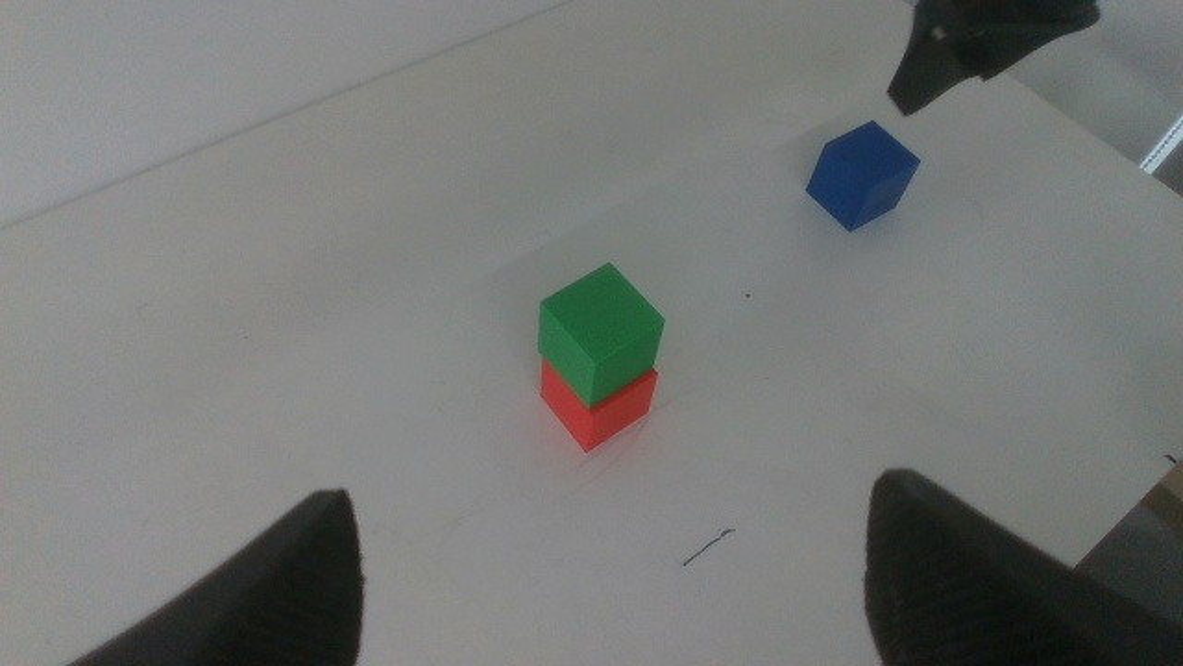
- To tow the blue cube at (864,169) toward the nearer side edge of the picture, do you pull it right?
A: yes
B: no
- A
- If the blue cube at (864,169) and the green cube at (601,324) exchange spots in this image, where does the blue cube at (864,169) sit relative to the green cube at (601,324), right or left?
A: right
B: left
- B
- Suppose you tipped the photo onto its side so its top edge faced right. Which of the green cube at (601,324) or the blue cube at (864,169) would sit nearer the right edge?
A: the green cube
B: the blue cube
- B
